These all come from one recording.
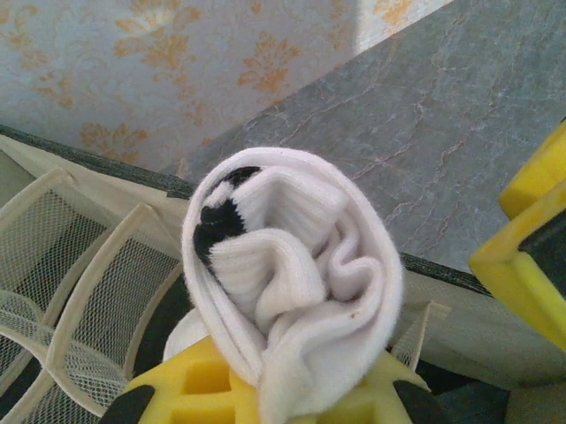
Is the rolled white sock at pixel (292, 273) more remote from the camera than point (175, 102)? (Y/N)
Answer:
N
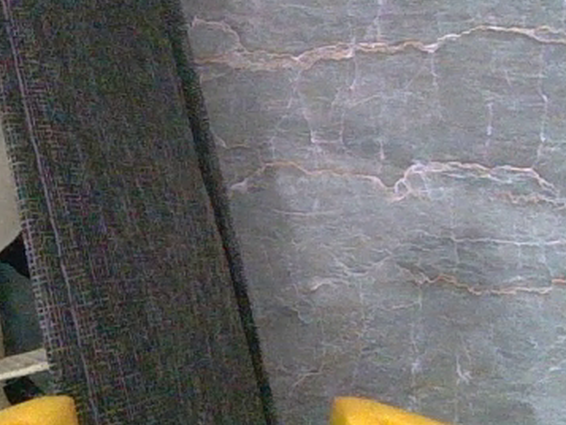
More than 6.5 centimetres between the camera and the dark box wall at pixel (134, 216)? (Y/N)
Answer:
Y
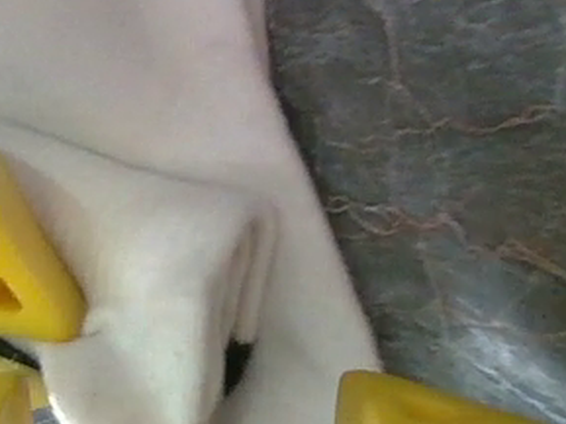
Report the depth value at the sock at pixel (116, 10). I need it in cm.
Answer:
It's roughly 13.4 centimetres from the lens.
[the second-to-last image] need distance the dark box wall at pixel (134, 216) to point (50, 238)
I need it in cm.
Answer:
roughly 2.4 centimetres
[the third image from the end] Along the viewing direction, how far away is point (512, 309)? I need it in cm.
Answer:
Roughly 9.1 centimetres from the viewpoint.
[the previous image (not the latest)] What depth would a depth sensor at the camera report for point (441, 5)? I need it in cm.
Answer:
About 18.5 centimetres.
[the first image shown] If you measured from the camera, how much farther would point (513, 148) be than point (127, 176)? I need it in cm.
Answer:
Close to 10.7 centimetres.
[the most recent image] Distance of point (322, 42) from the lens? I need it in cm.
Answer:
Its depth is about 12.0 centimetres.
